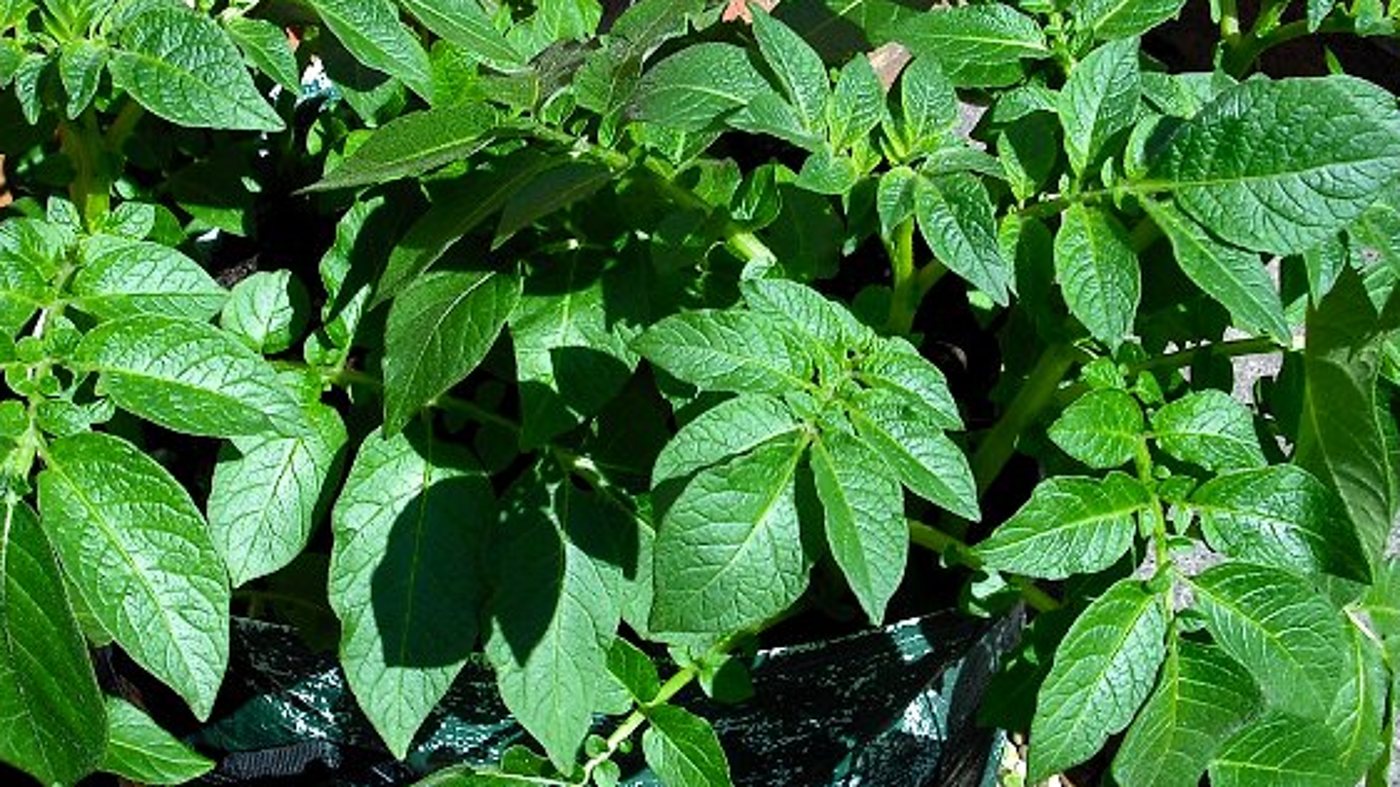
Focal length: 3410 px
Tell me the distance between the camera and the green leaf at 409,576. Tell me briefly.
95.6 centimeters.

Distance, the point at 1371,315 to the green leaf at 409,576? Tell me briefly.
Estimated: 28.3 centimeters.

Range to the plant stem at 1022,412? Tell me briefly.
102.5 centimeters or so.

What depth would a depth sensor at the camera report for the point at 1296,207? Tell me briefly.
Somewhere near 90.4 centimeters.

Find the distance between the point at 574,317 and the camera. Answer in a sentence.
That's 95.9 centimeters.

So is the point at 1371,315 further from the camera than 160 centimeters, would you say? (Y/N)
N

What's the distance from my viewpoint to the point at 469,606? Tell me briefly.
96.4 centimeters.

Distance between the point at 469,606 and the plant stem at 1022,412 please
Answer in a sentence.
I'd say 18.3 centimeters.

